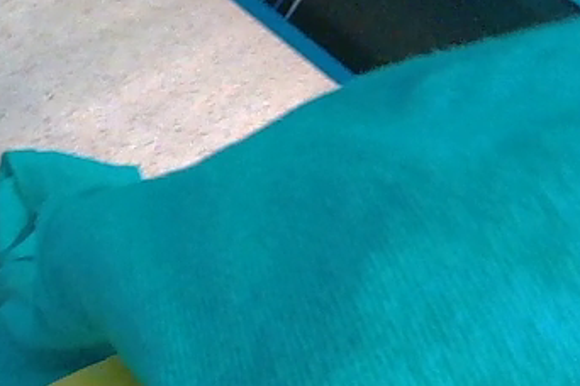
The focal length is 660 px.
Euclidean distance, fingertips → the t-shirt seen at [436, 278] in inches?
Around 1.8 inches
